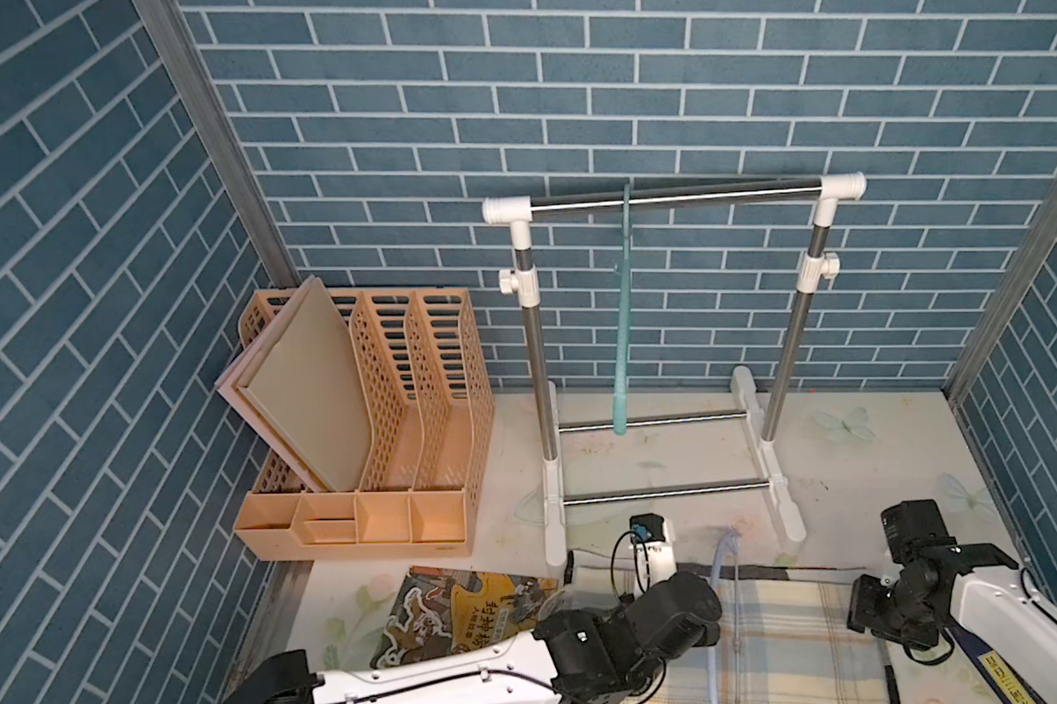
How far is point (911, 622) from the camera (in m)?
0.746
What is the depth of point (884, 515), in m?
0.763
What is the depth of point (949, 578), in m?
0.620
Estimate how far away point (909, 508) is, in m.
0.727
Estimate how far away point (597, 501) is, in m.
1.069
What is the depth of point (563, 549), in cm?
96.6
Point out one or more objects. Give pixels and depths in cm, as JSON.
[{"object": "teal green clothes hanger", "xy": [620, 412], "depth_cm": 74.3}, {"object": "white and steel clothes rack", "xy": [594, 458], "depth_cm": 113.9}]
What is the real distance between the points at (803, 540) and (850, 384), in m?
0.426
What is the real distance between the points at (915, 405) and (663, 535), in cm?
75.9
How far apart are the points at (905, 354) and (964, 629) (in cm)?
72.3
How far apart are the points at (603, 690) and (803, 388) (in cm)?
88.1
